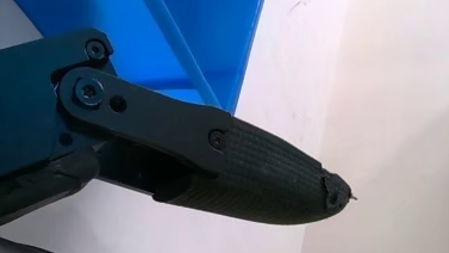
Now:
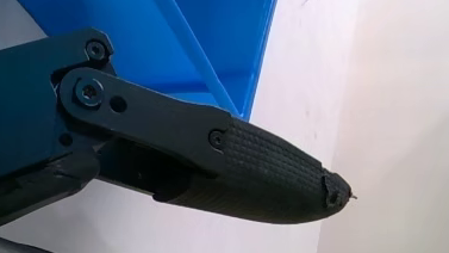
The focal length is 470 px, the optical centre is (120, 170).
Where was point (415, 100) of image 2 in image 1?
[398, 106]
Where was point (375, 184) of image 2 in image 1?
[359, 187]
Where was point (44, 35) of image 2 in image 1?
[40, 34]
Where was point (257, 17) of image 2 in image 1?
[244, 19]
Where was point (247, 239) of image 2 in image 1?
[232, 238]
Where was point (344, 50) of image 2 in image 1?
[331, 55]
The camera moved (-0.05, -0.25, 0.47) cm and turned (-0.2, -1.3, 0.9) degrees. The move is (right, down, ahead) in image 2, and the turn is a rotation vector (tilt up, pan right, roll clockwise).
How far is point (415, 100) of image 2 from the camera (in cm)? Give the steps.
Match in image 1: (398, 106)
Lens distortion: small
Without the rotation = (398, 106) rotated by (0.2, 1.3, -0.9) degrees = (412, 99)
Disparity in x = 412 - 415 = -3 px, too small to triangulate
Estimated depth ≈ 57.1 cm
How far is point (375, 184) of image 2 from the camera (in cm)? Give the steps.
Match in image 1: (359, 187)
Lens distortion: small
Without the rotation = (359, 187) rotated by (0.2, 1.3, -0.9) degrees = (373, 182)
Disparity in x = 373 - 375 = -2 px, too small to triangulate
Estimated depth ≈ 54.9 cm
